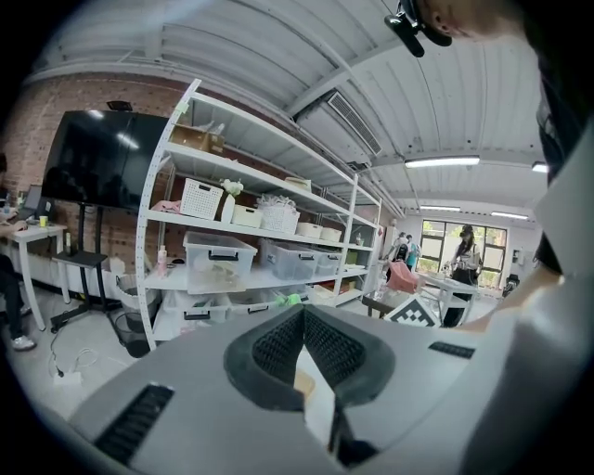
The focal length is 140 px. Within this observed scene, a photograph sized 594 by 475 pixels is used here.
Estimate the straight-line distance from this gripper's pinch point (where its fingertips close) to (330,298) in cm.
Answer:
160.9

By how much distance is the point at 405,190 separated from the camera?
3.52 metres

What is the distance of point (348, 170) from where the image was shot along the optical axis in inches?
101.90

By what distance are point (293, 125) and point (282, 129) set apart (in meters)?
0.18

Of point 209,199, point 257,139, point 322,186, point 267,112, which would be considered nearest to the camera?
point 209,199

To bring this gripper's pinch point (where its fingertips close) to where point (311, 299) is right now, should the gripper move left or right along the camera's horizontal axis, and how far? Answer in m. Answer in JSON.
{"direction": "right", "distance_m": 0.118}

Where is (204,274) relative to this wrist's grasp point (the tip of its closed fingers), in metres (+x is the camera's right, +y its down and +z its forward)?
(-0.547, 0.158, 0.586)

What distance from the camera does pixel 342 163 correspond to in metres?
2.38

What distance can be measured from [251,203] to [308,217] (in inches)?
37.19

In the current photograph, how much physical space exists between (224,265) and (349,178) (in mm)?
1697

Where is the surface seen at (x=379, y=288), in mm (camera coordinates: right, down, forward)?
(643, 421, 1009)

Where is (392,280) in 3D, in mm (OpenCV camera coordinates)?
(1772, 836, 2343)

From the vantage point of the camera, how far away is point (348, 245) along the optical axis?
6.009ft

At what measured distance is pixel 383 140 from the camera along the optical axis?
1.96 m

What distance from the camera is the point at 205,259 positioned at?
67.5 centimetres

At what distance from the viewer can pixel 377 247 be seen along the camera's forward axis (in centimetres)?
276.1

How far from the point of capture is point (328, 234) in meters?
1.65

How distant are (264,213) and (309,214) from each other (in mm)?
1096

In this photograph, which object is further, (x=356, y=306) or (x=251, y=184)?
(x=356, y=306)

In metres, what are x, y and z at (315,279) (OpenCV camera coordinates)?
(0.167, 0.459, 1.464)

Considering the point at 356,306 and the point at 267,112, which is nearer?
the point at 267,112

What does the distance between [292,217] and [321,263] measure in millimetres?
616

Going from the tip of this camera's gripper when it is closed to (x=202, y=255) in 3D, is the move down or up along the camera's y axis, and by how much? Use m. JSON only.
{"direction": "down", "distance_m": 0.046}

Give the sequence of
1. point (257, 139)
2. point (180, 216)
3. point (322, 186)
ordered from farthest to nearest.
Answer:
point (322, 186), point (257, 139), point (180, 216)

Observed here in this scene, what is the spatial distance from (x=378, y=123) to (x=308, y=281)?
8.088 feet

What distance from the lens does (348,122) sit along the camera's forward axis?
57.44 inches

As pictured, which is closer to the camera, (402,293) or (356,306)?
(402,293)
